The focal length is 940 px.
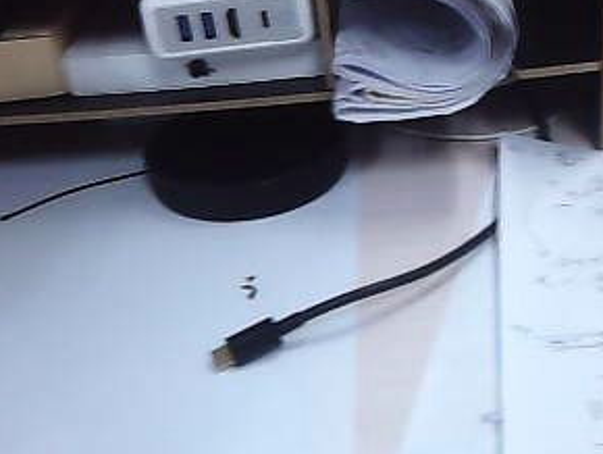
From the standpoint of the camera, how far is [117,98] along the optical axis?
0.470 m

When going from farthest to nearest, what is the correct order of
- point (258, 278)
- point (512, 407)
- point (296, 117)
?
1. point (296, 117)
2. point (258, 278)
3. point (512, 407)

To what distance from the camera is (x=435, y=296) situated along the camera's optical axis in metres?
0.366

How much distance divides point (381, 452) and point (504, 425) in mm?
41

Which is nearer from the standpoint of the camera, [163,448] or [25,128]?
[163,448]

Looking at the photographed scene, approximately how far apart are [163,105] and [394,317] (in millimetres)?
169

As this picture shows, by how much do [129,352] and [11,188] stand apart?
0.546 feet

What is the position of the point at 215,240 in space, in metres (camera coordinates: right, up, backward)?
(-0.038, -0.006, -0.425)

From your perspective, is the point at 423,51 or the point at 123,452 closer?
the point at 123,452

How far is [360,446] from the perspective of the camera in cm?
30.5

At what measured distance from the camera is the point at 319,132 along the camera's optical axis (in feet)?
1.496

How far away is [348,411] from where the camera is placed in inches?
12.60

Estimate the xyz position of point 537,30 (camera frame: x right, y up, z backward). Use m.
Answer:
(0.116, 0.096, -0.457)

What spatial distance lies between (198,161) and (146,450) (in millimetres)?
167

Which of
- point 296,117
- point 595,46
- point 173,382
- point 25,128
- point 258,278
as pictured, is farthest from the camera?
point 25,128

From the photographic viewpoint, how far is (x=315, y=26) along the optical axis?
441 millimetres

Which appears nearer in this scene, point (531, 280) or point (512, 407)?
point (512, 407)

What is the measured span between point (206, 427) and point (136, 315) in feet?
0.254

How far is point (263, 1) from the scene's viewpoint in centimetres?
42.7

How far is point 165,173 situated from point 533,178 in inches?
6.73

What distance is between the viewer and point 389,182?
44.7cm

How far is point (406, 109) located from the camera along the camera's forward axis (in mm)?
410

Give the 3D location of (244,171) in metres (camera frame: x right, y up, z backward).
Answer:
(-0.026, 0.025, -0.433)
